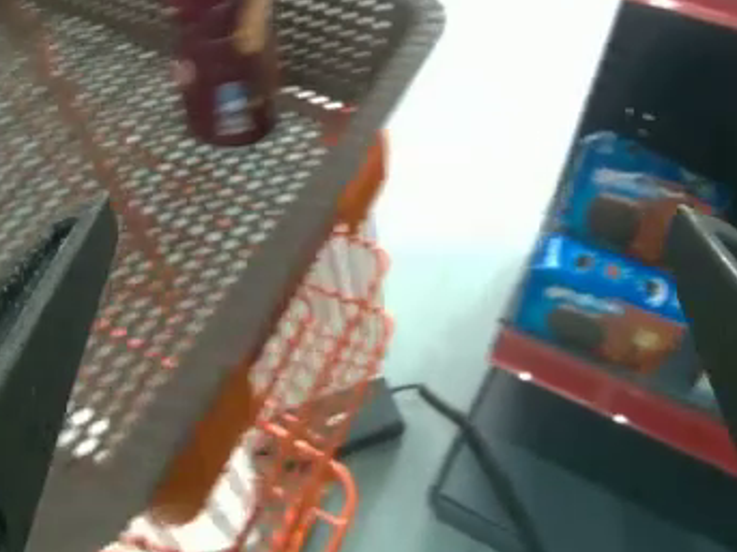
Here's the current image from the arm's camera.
Does point column 37, row 97 appear deeper in the image than the can at column 209, row 1?
[A] Yes [B] No
Answer: A
Say which is more distant from the camera: point column 467, row 213 or point column 632, row 460.
[A] point column 467, row 213 [B] point column 632, row 460
Answer: A
what depth is point column 398, row 265 at
[A] 1.35 m [B] 2.56 m
Answer: A
How far is it from the can at column 209, row 1 over to point column 398, row 265?
[A] 0.65 m [B] 1.03 m
Answer: B
i need the depth for point column 422, row 243
[A] 1.39 m [B] 0.82 m [C] 0.49 m [D] 0.29 m
Answer: A
Say which is nearer to the lens: point column 544, row 475 or point column 439, row 256.
[A] point column 439, row 256 [B] point column 544, row 475
Answer: B
From point column 544, row 475, how far is point column 37, row 97?
[A] 0.53 m [B] 1.35 m [C] 0.84 m [D] 0.33 m
Answer: C
